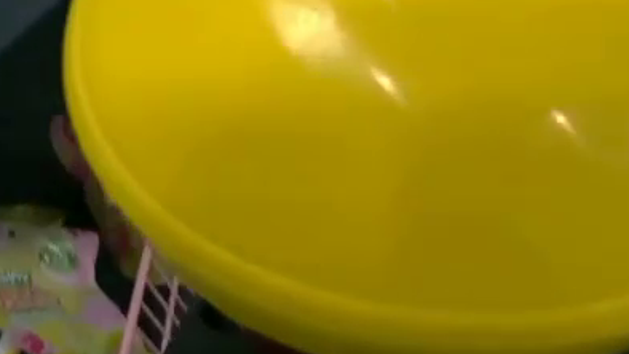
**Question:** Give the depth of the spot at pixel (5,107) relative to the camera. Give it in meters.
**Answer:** Maybe 0.597 meters.

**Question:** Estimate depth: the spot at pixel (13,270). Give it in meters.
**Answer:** Its depth is about 0.480 meters.

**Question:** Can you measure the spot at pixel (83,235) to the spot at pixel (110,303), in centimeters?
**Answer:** About 7.0 centimeters, straight-line.

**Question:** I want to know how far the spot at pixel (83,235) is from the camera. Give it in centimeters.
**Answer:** I'd estimate 45.9 centimeters.

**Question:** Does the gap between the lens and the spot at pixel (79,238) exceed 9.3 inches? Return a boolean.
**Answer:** true

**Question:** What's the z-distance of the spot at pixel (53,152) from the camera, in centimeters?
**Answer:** Around 60.8 centimeters.

